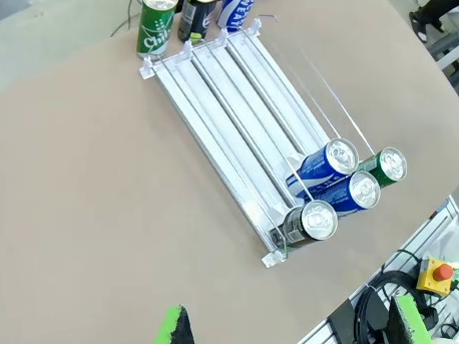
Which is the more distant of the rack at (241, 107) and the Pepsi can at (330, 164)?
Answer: The rack.
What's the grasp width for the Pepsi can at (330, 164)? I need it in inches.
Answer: Approximately 1.9 inches.
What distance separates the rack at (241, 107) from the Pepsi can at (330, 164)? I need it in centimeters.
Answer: Approximately 20.9 centimeters.
